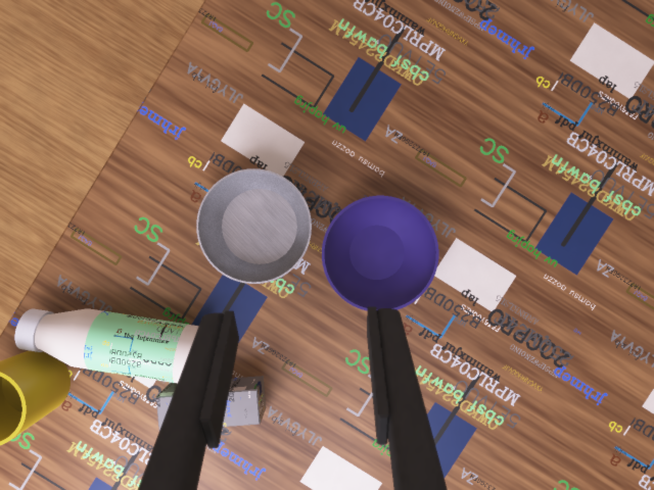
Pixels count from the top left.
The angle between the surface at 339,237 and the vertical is 46 deg.
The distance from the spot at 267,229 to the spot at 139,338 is 0.120 m.
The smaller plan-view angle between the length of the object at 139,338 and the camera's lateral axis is 9 deg.
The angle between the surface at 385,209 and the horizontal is 47 deg.
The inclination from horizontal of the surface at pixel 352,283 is 42 deg.
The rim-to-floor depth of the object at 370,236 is 0.025 m.
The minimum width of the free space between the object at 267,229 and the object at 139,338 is 0.043 m.
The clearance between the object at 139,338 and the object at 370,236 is 0.096 m.
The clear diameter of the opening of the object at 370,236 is 0.080 m.
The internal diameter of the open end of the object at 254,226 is 0.079 m.
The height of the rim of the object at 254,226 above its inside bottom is 0.027 m.
